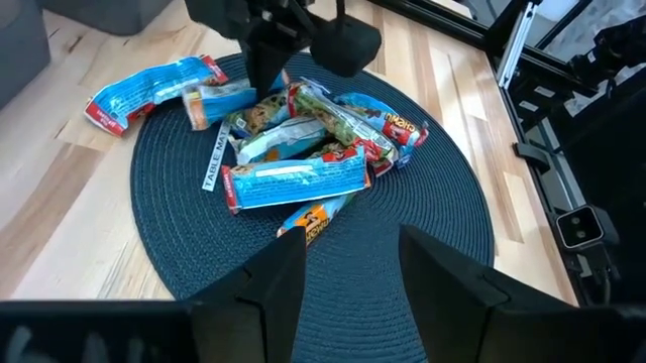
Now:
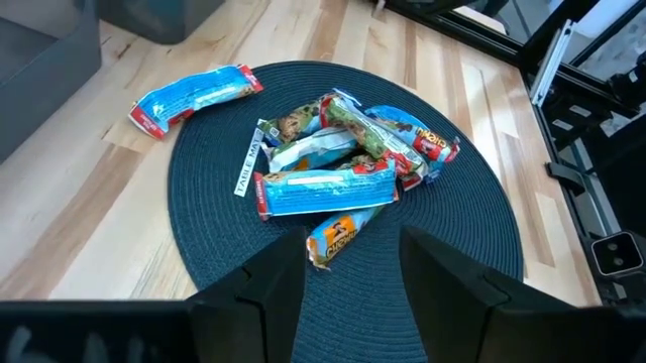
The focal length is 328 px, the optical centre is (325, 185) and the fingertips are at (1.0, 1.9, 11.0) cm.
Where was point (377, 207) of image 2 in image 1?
[348, 194]
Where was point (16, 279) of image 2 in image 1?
out of view
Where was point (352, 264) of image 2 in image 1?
[326, 253]
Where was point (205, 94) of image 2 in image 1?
[166, 87]
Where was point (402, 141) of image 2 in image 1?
[371, 127]
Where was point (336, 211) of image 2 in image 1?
[307, 200]
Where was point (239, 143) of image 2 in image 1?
[205, 137]
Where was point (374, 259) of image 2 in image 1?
[349, 247]
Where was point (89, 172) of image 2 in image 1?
[43, 174]
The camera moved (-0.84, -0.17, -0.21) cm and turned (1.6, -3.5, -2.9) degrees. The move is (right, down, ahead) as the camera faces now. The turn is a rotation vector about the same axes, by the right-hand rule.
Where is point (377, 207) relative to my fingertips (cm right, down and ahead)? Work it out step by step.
Same point in image 1: (348, 194)
Lens distortion: small
Without the rotation = (348, 194) rotated by (-1.6, 3.5, 2.9) degrees = (368, 205)
Parallax in x = 368 − 377 = -9 px, too small to triangulate
Estimated depth ≈ 28.3 cm
Right of the camera = (x − centre x) × depth / focal length = (377 − 325) × 28.3 / 328 = 4.5 cm
Down from the camera = (y − centre y) × depth / focal length = (207 − 185) × 28.3 / 328 = 1.9 cm
From the fingertips = (right, down, depth) − fingertips = (4.5, 1.9, 28.3) − (1.0, 1.9, 11.0) = (3.5, 0.0, 17.3) cm
Between the fingers? no
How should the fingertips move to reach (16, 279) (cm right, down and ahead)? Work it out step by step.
Same point in image 1: out of view, so can't triangulate
Estimated depth ≈ 20.2 cm
Right of the camera ≈ -19.2 cm
Down from the camera ≈ 5.9 cm
From the fingertips = (right, down, depth) − fingertips = (-19.2, 5.9, 20.2) − (1.0, 1.9, 11.0) = (-20.2, 4.0, 9.2) cm
Between the fingers? no
